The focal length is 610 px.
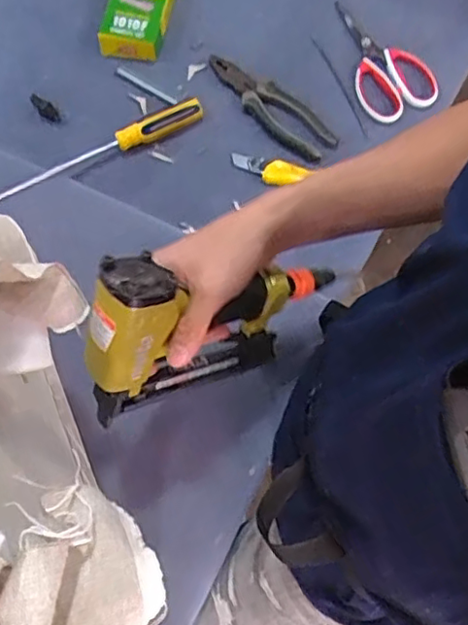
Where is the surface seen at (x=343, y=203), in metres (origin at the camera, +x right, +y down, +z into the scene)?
(0.083, -0.082, 0.464)

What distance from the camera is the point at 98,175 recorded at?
0.77 metres

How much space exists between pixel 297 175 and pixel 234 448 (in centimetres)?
35.8

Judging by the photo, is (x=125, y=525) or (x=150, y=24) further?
(x=150, y=24)

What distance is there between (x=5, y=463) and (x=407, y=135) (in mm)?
391

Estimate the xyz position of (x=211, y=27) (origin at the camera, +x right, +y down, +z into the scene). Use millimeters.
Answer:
(-31, -391, 849)

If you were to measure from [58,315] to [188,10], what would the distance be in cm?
60.1

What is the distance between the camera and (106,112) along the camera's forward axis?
0.81 metres

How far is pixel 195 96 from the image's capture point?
0.80 meters

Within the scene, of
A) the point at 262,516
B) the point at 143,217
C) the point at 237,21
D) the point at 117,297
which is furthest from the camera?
the point at 237,21

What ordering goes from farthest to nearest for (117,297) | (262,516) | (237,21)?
(237,21), (262,516), (117,297)

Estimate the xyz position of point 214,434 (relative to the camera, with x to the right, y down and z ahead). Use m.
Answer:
(-0.022, 0.135, 0.671)

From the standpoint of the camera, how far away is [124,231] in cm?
78.3

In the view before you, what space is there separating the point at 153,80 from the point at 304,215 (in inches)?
18.01

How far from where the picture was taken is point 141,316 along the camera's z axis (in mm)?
396

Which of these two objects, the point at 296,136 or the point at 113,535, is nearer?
the point at 113,535

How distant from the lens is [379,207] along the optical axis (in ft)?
1.55

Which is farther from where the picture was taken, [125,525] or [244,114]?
[244,114]

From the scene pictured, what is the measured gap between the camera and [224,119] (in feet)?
2.63

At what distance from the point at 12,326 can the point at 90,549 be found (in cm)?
16.3

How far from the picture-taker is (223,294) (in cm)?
43.0

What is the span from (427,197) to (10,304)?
32.2 centimetres

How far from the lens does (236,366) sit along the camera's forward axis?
53.6 cm
